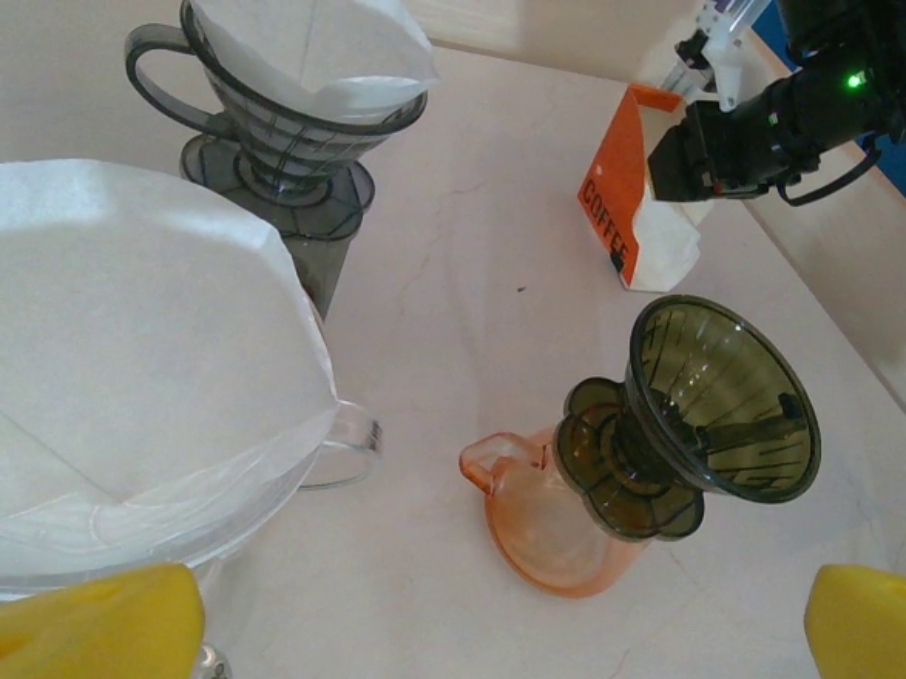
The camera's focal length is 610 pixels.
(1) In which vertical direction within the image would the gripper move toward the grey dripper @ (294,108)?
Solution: up
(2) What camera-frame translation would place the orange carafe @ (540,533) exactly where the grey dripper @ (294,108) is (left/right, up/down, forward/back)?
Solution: left: 10.5 centimeters, then up: 19.6 centimeters, then back: 10.7 centimeters
